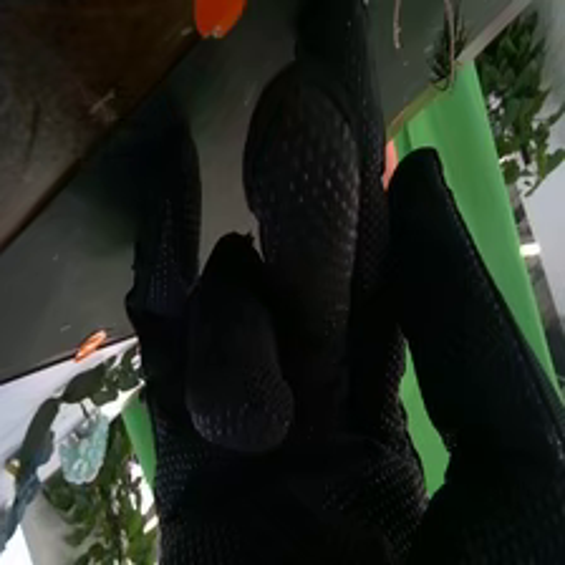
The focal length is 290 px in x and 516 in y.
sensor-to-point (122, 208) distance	3.3 inches
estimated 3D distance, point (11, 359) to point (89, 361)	2.5 inches
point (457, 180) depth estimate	45.8 inches
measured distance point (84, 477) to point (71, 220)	10.5 inches
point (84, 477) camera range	10.8 inches
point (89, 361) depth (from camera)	6.6 inches
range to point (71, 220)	3.1 inches
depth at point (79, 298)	4.4 inches
